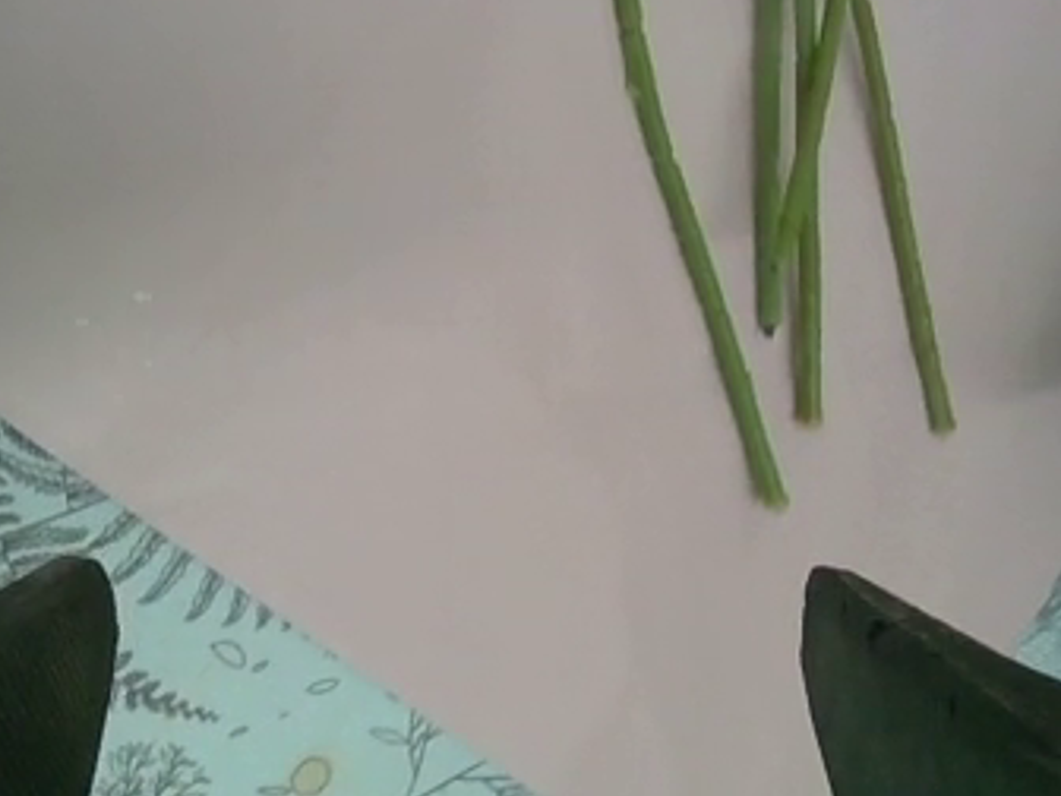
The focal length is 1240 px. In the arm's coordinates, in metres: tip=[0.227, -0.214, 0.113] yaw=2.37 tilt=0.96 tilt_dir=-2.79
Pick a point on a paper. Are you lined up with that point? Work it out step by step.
Paper: at (134, 26)
Going straight down, the gripper lands at: (174, 513)
Gap right in the image ≈ -0.009 m
Gap up in the image ≈ 0.089 m
Image right, in the arm's axes = (cos(yaw), sin(yaw)) = (cos(2.37), sin(2.37)) = (-0.717, 0.697)
Image up, in the arm's axes = (-sin(yaw), cos(yaw)) = (-0.697, -0.717)
Move = gap right × image right + gap up × image up = -0.009 × (-0.717, 0.697) + 0.089 × (-0.697, -0.717) = (-0.056, -0.070) m
New position = tip + move = (0.227, -0.214) + (-0.056, -0.070) = (0.171, -0.284) m
Distance to move = √((-0.056)² + (-0.070)²) = 0.090 m
Lined up (within 0.02 m)? 0.090 ≥ 0.02, so no
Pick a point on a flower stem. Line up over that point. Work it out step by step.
Flower stem: at (753, 415)
Going straight down, the gripper lands at: (174, 513)
Gap right in the image ≈ 0.145 m
Gap up in the image ≈ 0.017 m
Image right, in the arm's axes = (cos(yaw), sin(yaw)) = (cos(2.37), sin(2.37)) = (-0.717, 0.697)
Image up, in the arm's axes = (-sin(yaw), cos(yaw)) = (-0.697, -0.717)
Move = gap right × image right + gap up × image up = 0.145 × (-0.717, 0.697) + 0.017 × (-0.697, -0.717) = (-0.116, 0.089) m
New position = tip + move = (0.227, -0.214) + (-0.116, 0.089) = (0.111, -0.125) m
Distance to move = √((-0.116)² + 0.089²) = 0.146 m
Lined up to begin with (within 0.02 m)? 0.146 ≥ 0.02, so no
